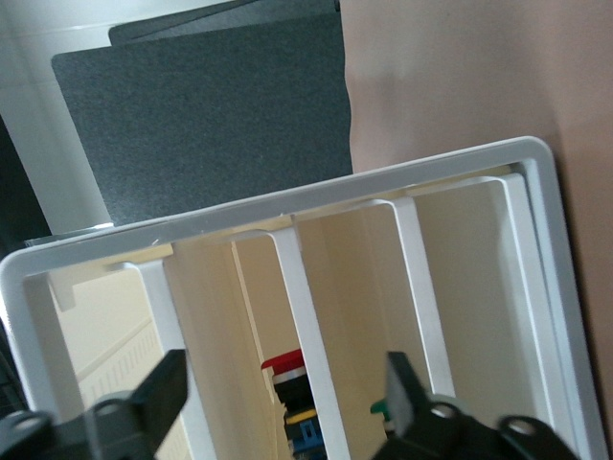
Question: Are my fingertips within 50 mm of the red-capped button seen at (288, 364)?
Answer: no

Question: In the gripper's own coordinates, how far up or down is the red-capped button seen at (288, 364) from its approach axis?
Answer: down: 37 mm

